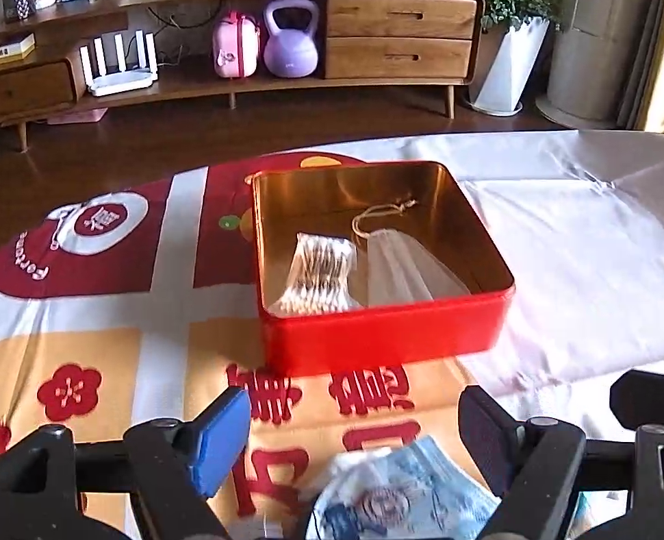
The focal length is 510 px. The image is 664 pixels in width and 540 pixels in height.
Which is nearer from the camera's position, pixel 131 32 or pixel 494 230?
pixel 494 230

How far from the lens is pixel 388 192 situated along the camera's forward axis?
479 mm

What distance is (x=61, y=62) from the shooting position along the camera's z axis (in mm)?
1350

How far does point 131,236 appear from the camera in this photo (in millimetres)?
464

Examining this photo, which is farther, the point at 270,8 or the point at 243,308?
the point at 270,8

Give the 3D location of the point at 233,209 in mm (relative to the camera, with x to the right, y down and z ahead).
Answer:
(-97, -59, 496)

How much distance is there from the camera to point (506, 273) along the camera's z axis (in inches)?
13.87

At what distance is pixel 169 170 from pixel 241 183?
1020 mm

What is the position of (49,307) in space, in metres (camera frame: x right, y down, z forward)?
(-0.244, 0.032, 0.394)

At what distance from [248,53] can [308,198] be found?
1.222m

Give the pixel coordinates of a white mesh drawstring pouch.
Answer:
(402, 270)

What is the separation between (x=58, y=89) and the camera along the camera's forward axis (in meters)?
1.410

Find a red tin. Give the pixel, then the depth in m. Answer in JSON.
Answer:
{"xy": [388, 335], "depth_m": 0.336}

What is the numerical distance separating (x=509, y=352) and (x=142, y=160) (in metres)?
1.397

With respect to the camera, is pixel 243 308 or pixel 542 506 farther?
pixel 243 308

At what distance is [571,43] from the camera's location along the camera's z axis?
157.4 centimetres

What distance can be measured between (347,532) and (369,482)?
0.113 feet

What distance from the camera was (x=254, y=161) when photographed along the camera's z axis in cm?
57.1

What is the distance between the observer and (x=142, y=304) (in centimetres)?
40.1
